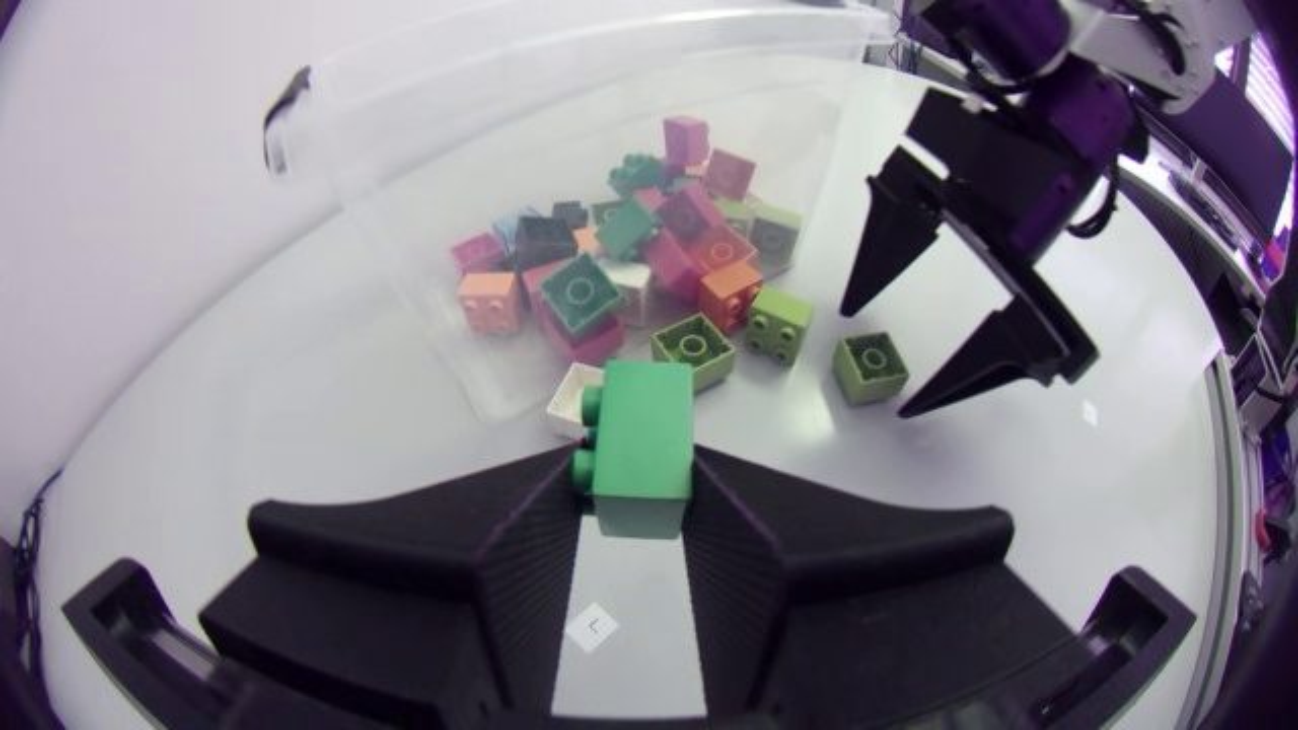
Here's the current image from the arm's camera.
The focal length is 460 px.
I'd like to know which is nearer the camera: the orange brick at column 489, row 290 or the green duplo brick at column 781, row 313.
the orange brick
Not the length, the width: how wide is the green duplo brick at column 781, row 313?
around 31 mm
